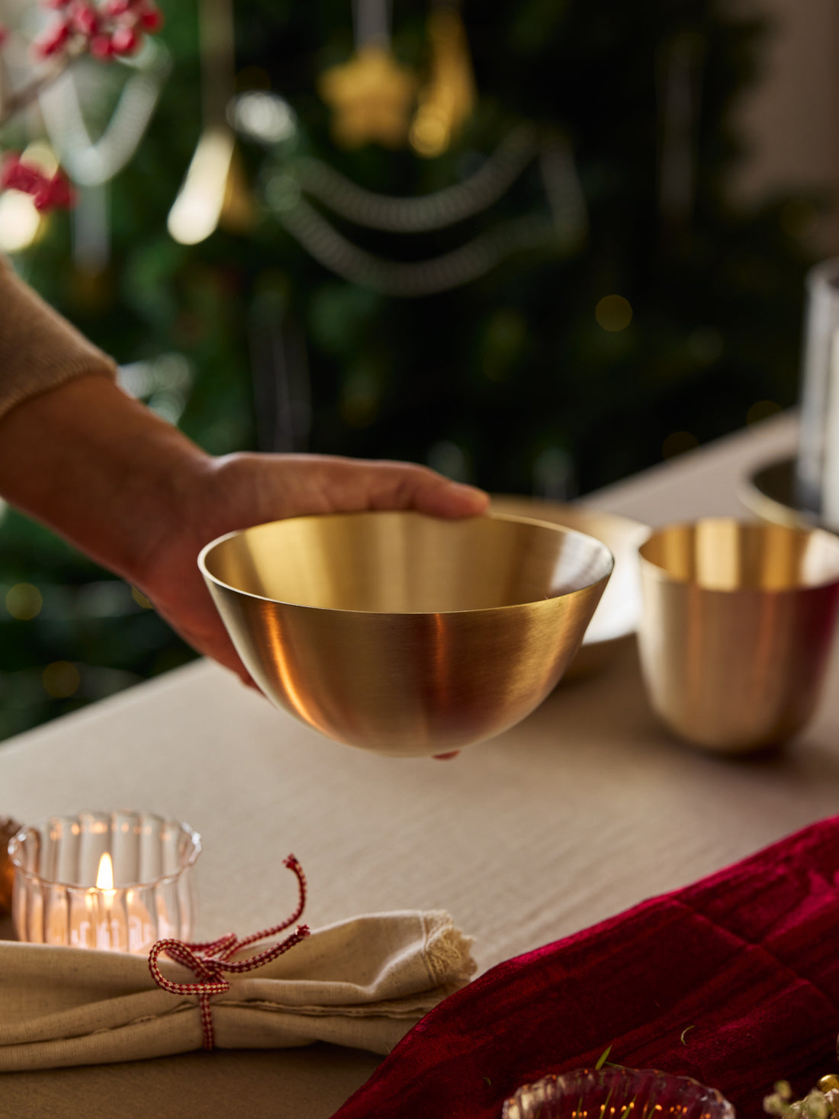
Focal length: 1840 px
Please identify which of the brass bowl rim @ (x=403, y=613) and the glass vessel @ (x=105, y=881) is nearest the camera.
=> The brass bowl rim is nearer the lens.
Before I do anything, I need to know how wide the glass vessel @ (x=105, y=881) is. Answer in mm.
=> Around 70 mm, I'd say.
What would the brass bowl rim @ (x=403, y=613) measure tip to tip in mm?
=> My estimate is 139 mm.
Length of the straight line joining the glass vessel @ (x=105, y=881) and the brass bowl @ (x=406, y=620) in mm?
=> About 196 mm apart.
